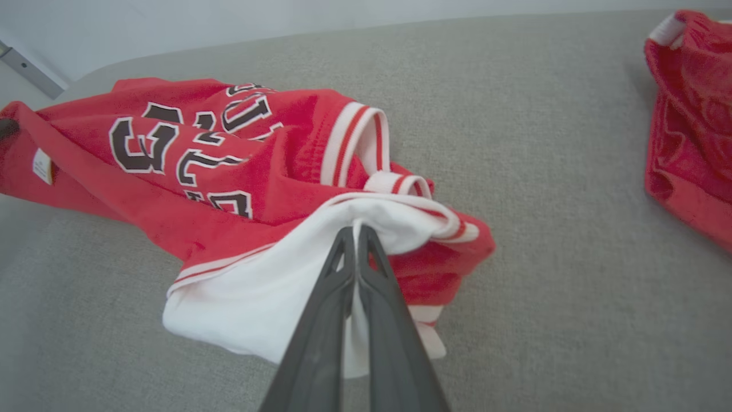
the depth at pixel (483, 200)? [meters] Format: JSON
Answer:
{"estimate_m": 0.162}
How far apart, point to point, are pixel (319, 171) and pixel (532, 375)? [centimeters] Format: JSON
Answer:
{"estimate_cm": 13.7}
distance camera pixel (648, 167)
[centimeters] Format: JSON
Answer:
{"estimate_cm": 15.0}
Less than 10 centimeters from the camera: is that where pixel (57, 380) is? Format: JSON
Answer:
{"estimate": false}
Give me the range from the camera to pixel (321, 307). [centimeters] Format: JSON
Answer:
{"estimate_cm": 6.8}
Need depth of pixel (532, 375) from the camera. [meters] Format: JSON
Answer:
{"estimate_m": 0.122}
